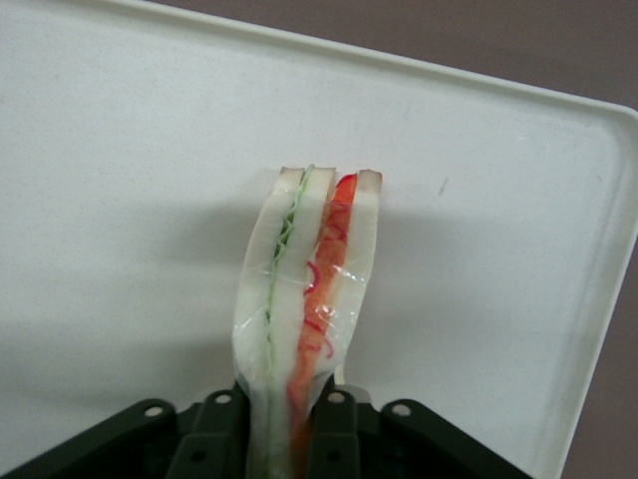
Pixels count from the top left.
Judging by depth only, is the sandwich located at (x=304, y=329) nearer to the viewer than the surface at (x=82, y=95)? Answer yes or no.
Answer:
Yes
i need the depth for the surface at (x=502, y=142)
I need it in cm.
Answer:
Around 20.2 cm
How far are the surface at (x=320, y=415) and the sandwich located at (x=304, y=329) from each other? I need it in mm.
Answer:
Around 26 mm
